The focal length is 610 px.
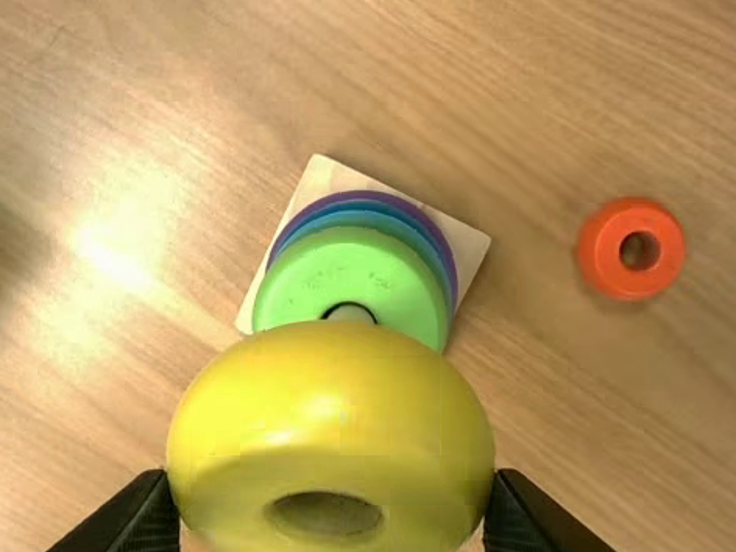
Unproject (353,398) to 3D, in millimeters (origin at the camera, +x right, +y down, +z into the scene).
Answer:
(-2, 17, 85)

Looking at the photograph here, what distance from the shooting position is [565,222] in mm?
275

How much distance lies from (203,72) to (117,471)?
0.196 meters

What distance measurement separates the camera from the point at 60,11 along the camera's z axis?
0.265 metres

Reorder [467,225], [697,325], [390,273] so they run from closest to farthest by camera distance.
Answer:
[390,273] < [467,225] < [697,325]

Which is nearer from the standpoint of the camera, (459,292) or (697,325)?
(459,292)

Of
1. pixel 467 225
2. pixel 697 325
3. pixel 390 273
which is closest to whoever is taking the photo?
pixel 390 273

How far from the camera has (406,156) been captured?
272mm

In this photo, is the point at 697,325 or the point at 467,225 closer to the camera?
the point at 467,225

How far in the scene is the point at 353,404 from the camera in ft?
0.279

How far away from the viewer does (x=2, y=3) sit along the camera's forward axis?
264mm

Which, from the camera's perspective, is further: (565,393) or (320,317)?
(565,393)

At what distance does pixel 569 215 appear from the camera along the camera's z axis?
0.275m

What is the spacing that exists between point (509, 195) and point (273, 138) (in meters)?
0.108

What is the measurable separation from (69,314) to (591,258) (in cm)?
23.9

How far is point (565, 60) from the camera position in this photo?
267 mm

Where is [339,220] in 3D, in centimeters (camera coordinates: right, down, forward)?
(-1.0, -1.8, 19.7)

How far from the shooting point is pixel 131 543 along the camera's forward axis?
7.5 cm

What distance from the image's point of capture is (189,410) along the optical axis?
0.093 meters

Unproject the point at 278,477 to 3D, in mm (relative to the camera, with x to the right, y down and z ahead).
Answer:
(-13, 30, 88)

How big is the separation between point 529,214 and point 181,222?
6.20 inches

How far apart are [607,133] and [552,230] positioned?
0.156ft

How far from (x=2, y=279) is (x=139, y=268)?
6.8cm
